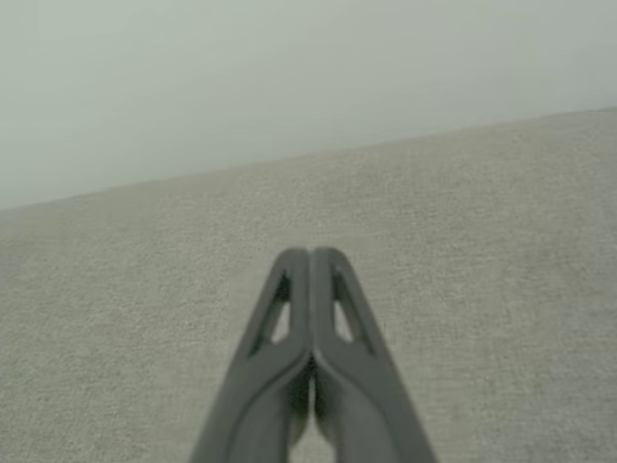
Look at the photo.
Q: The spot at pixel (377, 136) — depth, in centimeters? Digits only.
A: 69.7
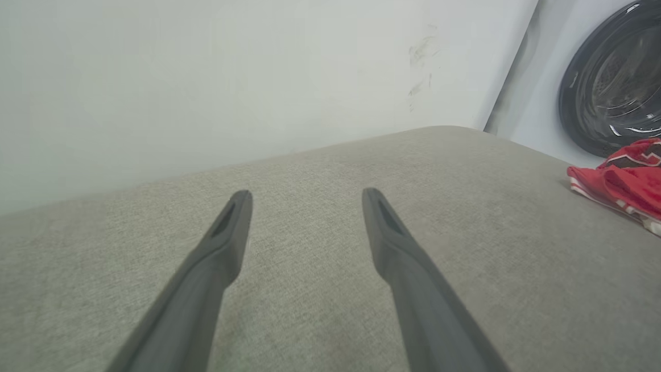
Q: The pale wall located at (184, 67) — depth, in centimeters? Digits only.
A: 38.3
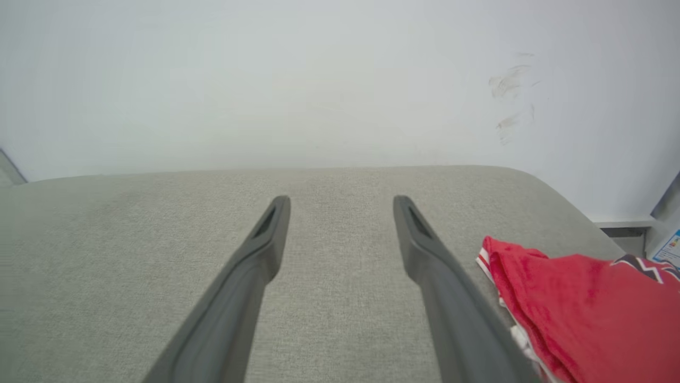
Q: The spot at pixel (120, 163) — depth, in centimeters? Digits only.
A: 72.4
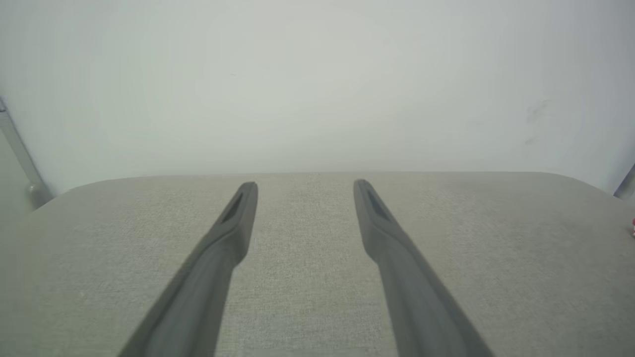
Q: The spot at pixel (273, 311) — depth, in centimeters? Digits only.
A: 22.2
